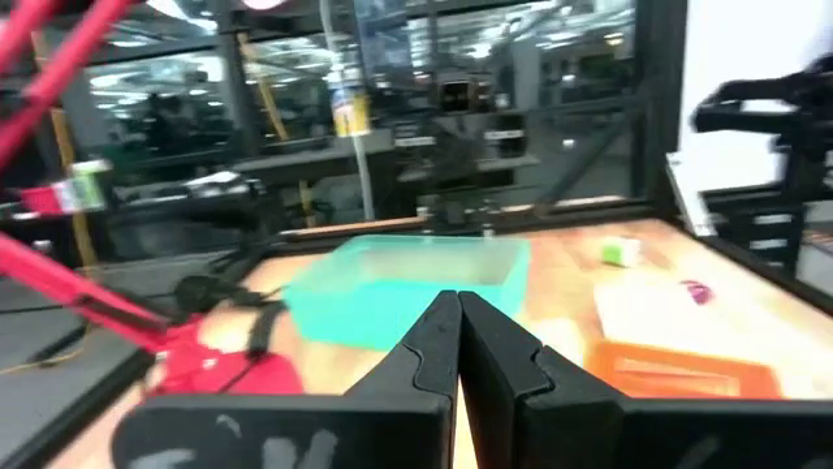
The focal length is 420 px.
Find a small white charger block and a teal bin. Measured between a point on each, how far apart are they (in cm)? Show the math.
Small white charger block: pixel (620, 248), depth ≈ 56.5 cm
Teal bin: pixel (336, 305), depth ≈ 44.4 cm
Difference across the image ≈ 36.2 cm
Depth difference = 56.5 - 44.4 = 12.1 cm
Distance = √(difference across the image² + depth difference²) = √(36.2² + 12.1²) = 38.2 cm
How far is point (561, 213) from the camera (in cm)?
77.8
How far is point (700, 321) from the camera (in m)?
0.43
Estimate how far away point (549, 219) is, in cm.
75.5
